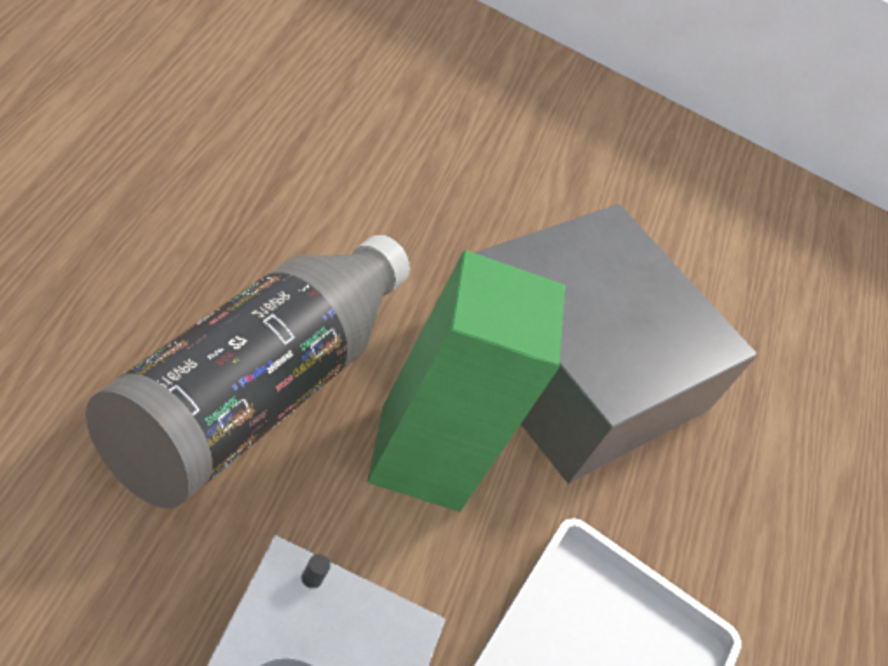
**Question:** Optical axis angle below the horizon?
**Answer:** 45 degrees

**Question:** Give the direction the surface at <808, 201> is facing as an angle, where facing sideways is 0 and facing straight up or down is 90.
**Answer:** 90 degrees

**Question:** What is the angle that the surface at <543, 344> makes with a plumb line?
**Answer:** 90 degrees

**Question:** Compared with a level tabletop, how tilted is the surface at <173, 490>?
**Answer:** 90 degrees

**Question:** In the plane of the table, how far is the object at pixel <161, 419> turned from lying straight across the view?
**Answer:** 55 degrees

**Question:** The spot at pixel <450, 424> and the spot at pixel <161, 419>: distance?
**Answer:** 5 inches

